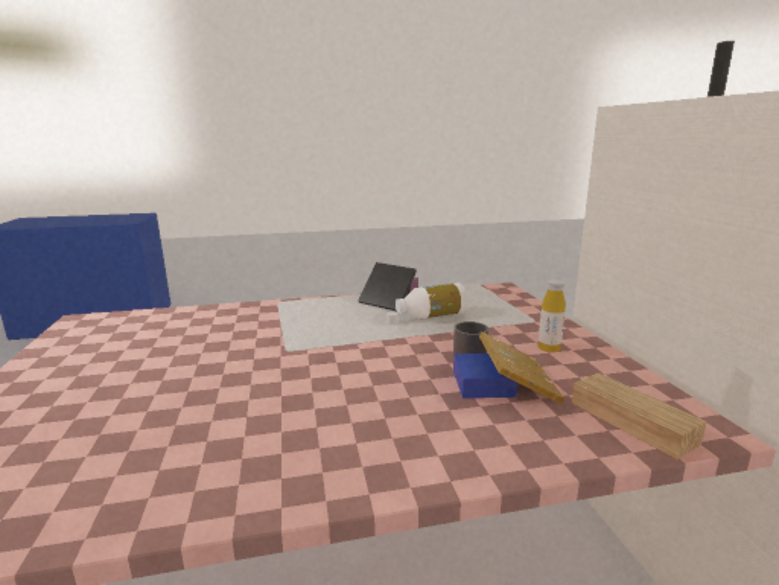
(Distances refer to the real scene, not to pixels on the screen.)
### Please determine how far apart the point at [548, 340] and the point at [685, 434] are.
about 12.7 in

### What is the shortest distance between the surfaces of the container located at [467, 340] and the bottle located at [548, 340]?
about 4.2 in

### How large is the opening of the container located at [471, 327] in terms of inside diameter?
about 2.2 in

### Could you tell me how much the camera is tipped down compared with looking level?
about 18 deg

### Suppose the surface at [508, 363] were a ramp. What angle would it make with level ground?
about 28 deg

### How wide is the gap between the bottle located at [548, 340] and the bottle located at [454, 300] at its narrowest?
about 7.5 in

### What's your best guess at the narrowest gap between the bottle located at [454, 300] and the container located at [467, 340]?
about 5.6 in

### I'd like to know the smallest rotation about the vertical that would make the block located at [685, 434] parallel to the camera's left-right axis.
about 58 deg

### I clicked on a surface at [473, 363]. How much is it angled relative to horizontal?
about 0 deg

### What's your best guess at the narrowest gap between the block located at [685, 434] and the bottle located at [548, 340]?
about 5.9 in

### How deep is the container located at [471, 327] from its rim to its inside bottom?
about 1.9 in

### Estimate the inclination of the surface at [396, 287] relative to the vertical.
about 44 deg

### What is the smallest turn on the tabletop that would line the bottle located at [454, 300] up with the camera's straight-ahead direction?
about 70 deg

